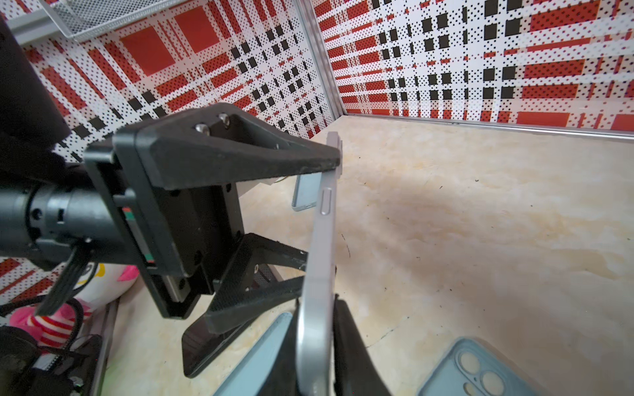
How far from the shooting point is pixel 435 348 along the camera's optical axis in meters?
0.205

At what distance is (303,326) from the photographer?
0.061 meters

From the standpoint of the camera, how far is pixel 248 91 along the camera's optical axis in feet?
2.010

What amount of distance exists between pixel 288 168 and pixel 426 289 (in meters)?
0.224

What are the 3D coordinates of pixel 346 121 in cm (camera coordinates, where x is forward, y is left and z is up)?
(67.5, -7.7, 20.4)

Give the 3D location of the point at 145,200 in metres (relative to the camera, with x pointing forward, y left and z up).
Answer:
(0.091, 0.072, -0.003)

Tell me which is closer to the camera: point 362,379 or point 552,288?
point 362,379

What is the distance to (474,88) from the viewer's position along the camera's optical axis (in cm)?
44.8

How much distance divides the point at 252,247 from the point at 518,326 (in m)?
0.237

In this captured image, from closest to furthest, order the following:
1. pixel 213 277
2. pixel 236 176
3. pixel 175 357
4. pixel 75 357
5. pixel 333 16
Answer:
pixel 236 176
pixel 213 277
pixel 175 357
pixel 75 357
pixel 333 16

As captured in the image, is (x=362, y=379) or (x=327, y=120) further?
(x=327, y=120)

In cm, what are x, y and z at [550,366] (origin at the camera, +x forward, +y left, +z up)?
(17.1, -17.7, -12.6)

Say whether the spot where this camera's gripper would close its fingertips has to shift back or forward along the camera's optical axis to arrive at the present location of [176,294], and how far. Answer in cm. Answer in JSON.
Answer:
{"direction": "forward", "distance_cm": 2.7}

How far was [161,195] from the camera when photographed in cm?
9.3

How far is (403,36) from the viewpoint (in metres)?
0.483

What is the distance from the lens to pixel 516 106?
41.0 cm

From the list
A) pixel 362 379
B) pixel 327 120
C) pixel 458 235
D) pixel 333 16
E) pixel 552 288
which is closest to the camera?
pixel 362 379

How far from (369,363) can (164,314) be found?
12.2 cm

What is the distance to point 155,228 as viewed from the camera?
0.097 metres

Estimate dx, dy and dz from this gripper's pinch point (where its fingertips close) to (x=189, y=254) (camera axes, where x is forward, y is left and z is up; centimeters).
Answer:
(1.6, 6.5, 2.2)

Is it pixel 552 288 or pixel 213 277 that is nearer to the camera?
pixel 213 277

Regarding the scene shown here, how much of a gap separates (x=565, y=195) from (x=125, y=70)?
769mm

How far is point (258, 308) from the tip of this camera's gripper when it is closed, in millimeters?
54

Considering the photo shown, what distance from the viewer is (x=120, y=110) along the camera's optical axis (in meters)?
0.477

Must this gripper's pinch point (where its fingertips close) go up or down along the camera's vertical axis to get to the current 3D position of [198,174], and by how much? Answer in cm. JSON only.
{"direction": "up", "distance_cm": 5.7}

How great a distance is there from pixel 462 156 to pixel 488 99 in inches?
6.36

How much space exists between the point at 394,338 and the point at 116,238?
0.239 meters
